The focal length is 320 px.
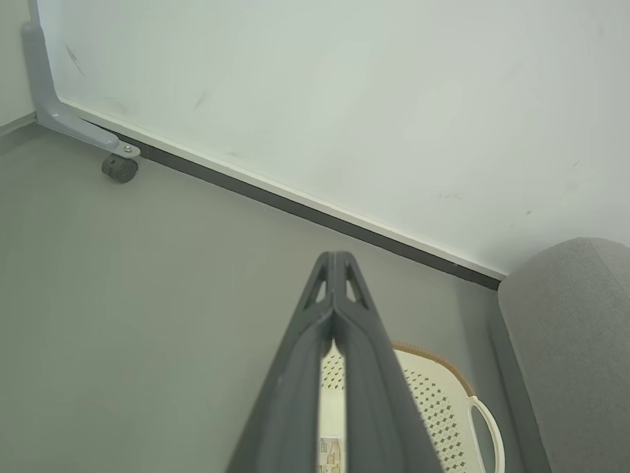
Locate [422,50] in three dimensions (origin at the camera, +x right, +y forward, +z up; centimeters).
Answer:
(18.8, 54.7, 32.3)

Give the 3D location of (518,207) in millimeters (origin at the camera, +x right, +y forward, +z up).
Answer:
(470, 703, 67)

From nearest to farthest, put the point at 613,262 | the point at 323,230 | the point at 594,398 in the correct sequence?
the point at 594,398
the point at 613,262
the point at 323,230

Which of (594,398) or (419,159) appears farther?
(419,159)

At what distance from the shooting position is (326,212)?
77.3 centimetres

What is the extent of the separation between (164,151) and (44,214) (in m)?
0.260

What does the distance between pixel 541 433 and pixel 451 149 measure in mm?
545

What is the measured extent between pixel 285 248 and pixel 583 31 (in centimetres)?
67.0

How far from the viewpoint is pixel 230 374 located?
19.69 inches

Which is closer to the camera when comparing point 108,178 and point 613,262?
point 613,262

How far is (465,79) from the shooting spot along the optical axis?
56.4 cm

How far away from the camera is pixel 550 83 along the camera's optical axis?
543 mm

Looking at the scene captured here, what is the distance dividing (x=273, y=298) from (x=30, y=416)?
380 millimetres

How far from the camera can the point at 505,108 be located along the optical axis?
581mm

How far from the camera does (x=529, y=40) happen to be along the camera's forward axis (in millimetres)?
510

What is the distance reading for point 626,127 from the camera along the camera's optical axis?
0.562 meters

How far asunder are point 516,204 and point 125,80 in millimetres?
874

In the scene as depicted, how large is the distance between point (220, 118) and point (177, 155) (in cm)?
14.1

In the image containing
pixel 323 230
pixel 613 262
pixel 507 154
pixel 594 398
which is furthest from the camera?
pixel 323 230

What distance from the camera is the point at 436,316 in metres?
0.739

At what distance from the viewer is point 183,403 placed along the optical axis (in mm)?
451

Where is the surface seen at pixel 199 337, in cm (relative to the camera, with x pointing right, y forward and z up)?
(-18.9, 52.4, -16.6)

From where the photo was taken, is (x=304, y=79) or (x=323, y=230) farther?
(x=323, y=230)
